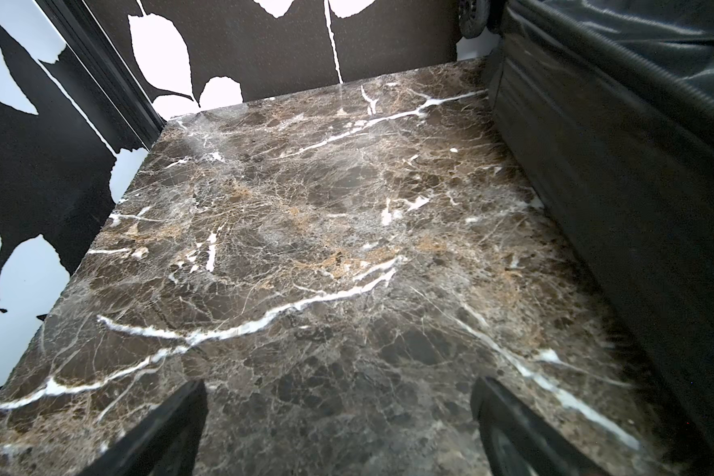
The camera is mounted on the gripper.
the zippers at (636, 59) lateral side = Right.
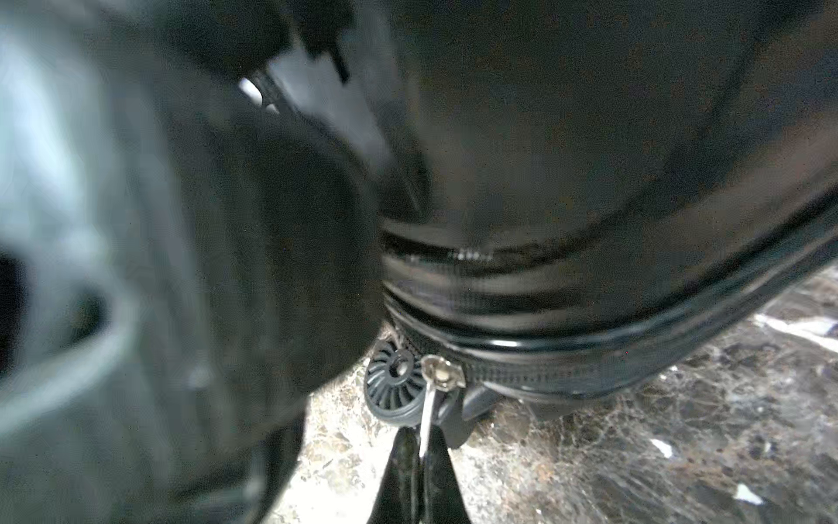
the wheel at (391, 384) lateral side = Left.
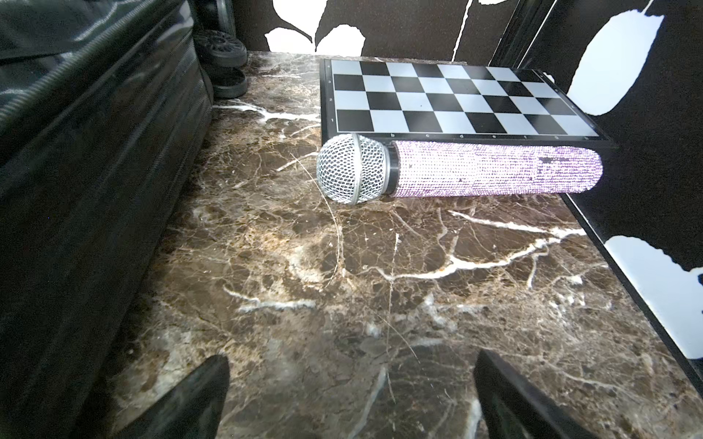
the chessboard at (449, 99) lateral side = Right.
